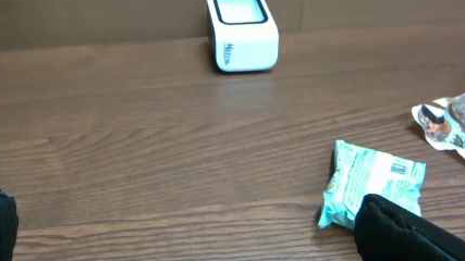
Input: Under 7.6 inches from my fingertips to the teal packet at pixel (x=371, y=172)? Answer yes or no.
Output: no
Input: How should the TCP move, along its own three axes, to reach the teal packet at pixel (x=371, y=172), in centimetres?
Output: right: 16.2, then down: 12.7, then forward: 16.6
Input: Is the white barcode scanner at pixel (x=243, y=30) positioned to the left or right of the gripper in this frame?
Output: right
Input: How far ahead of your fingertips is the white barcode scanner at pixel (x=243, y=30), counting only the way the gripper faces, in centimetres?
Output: 40.0
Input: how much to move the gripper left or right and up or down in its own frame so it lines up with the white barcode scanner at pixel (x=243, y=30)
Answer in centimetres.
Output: right: 8.3, then down: 7.6
